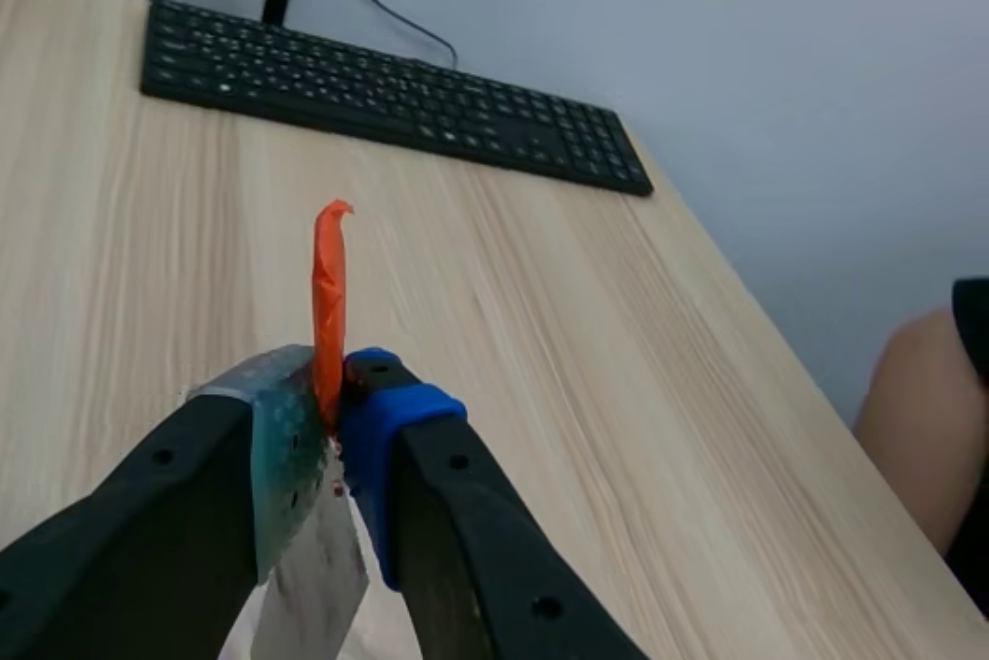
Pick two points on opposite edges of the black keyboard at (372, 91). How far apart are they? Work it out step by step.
Actual size ~ 40.3 cm
Edge pixels: (146, 45), (631, 144)
Size in the image = sqrt((631 - 146)**2 + (144 - 45)**2) = 495 px
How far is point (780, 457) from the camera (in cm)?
44.1
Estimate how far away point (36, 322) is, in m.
0.332
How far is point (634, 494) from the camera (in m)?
0.380
